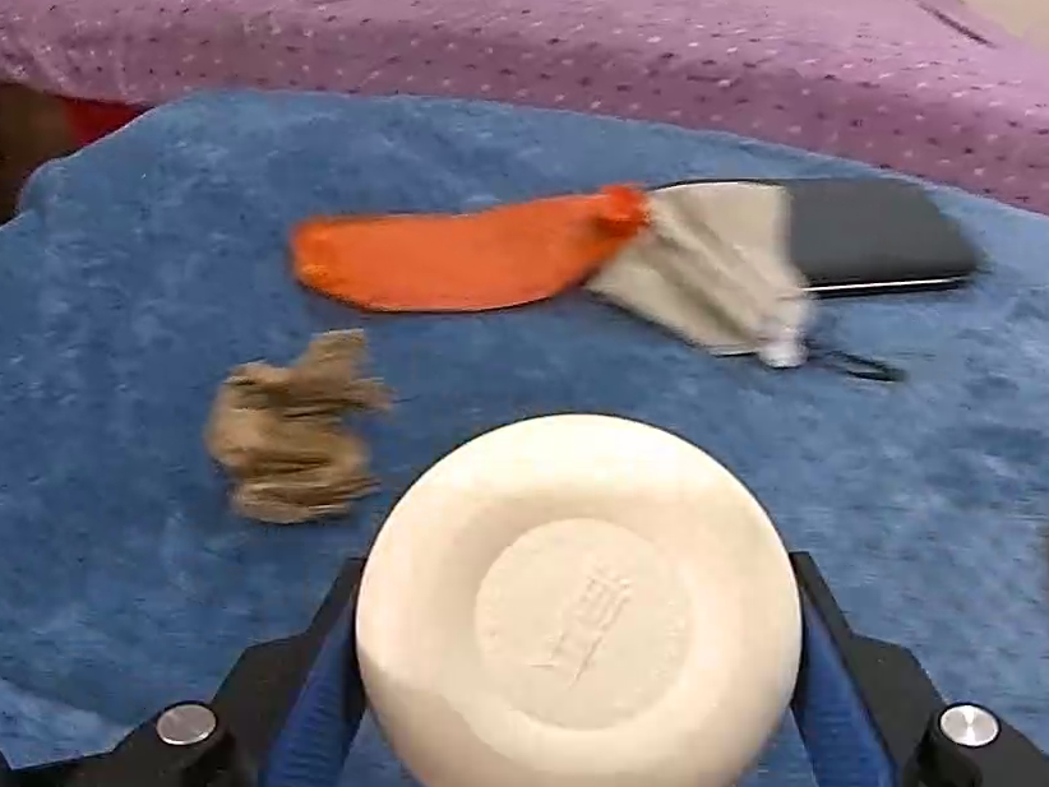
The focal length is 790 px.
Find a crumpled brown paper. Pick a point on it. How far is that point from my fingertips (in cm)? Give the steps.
Where the fingertips would meet: pixel (571, 584), depth ≈ 13.1 cm
Crumpled brown paper: pixel (292, 433), depth ≈ 21.3 cm
Forward = object depth - fingertip depth = 21.3 - 13.1 = 8.2 cm
Right of the fingertips ≈ -7.9 cm
Down from the fingertips ≈ -1.9 cm
Total distance = √(forward² + right² + down²) = √(8.2² + (-7.9)² + (-1.9)²) = 11.5 cm
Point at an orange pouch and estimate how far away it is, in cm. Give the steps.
Location: (458, 254)
Opposite edges: (295, 276), (636, 238)
Size in pixels = √((636 - 295)² + (276 - 238)²) = 343 px
Real size ≈ 13.8 cm
Distance from the camera = focal length × real size / size in pixels = 790 × 13.8 / 343 = 31.8 cm
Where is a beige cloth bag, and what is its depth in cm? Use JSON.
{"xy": [721, 279], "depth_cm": 29.7}
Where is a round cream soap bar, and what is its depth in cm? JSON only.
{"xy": [578, 628], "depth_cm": 9.3}
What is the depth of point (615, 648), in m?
0.09
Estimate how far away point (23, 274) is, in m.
0.29
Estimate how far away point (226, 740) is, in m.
0.07
